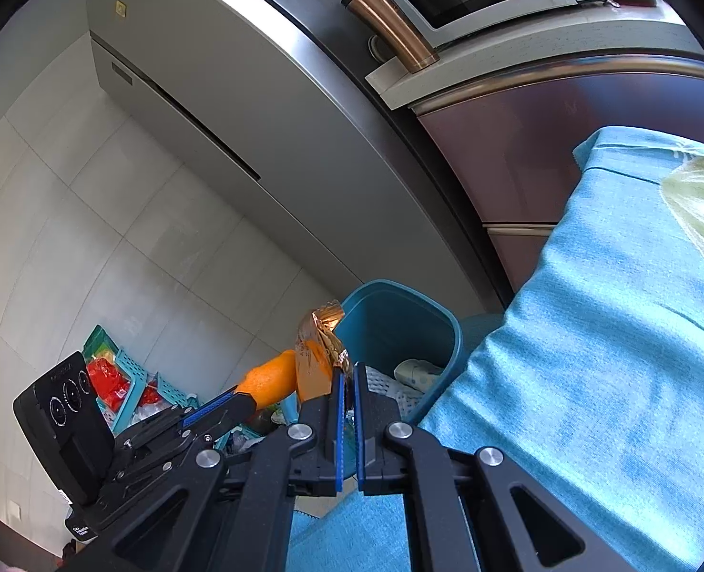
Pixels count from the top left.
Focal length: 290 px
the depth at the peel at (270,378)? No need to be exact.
18 centimeters.
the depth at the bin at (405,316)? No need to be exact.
35 centimeters.
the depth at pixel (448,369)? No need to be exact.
21 centimeters.
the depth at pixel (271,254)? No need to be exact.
138 centimeters.
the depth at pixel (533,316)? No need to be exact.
14 centimeters.
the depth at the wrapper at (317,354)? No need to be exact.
14 centimeters.
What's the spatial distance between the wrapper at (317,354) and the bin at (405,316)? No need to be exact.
22 centimeters.
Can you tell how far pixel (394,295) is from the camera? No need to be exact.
33 centimeters.
